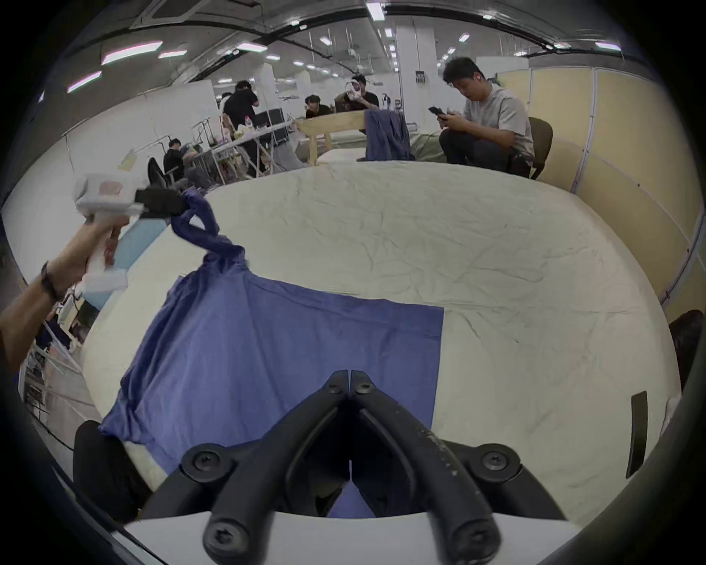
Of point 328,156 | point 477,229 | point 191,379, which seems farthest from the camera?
point 328,156

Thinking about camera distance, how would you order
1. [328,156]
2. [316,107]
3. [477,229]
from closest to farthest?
[477,229]
[328,156]
[316,107]

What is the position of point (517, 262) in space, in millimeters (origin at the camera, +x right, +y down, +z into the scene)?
(315, -39, 320)

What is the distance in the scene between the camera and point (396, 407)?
0.237ft

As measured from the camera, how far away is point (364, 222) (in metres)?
0.461

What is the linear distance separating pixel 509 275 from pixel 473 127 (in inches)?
38.34

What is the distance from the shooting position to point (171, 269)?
1.535 feet

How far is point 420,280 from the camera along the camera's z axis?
1.068 ft

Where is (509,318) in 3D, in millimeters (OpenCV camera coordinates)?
(231, 52, 252)

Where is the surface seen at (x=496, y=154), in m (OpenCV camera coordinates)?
(0.741, -0.666, 0.779)

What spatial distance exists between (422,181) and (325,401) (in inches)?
27.32

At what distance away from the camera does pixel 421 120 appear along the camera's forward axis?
4.499 metres

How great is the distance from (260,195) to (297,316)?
24.40 inches

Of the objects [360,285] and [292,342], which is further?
[360,285]

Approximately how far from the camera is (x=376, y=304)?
0.994 feet

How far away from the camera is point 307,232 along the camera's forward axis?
46.4 centimetres

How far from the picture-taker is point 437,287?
311 mm

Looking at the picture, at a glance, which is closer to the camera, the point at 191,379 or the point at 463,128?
the point at 191,379

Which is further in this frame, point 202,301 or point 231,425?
point 202,301

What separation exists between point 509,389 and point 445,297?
0.533 ft

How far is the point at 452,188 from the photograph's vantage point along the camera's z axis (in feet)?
1.816

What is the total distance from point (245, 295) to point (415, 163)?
78.9 cm

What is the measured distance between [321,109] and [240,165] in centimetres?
211.1
